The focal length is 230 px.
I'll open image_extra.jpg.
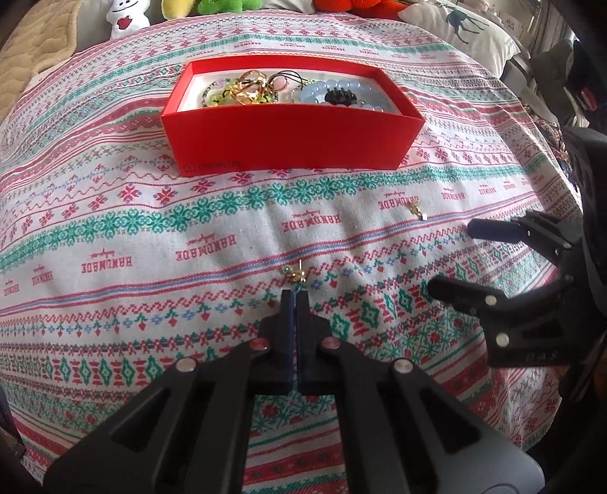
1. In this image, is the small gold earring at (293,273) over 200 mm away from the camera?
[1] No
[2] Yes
1
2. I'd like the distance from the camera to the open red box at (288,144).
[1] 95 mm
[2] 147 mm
2
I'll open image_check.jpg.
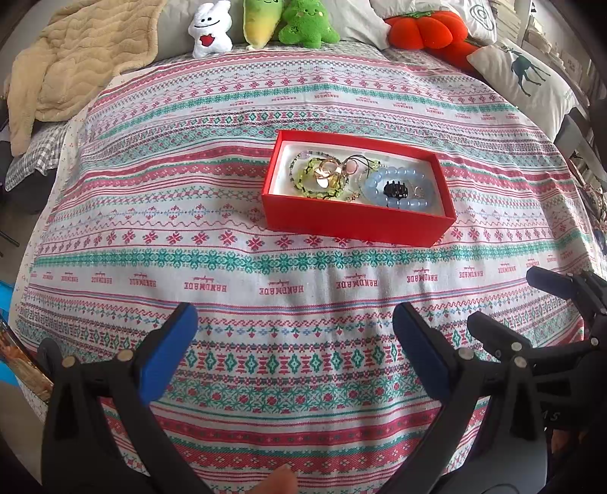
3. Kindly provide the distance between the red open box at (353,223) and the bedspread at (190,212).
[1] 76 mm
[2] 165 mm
2
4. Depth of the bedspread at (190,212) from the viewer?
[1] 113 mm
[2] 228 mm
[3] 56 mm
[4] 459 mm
2
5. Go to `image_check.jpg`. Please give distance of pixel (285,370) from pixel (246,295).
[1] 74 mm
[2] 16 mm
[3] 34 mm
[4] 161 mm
1
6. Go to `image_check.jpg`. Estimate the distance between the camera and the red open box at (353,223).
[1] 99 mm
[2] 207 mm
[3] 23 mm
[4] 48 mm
2
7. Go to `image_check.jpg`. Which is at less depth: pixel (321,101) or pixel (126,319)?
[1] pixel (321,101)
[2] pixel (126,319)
2
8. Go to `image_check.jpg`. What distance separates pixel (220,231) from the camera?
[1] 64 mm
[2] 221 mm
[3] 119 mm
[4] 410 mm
2
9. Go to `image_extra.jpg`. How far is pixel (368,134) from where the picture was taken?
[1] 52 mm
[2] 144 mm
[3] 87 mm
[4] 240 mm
2
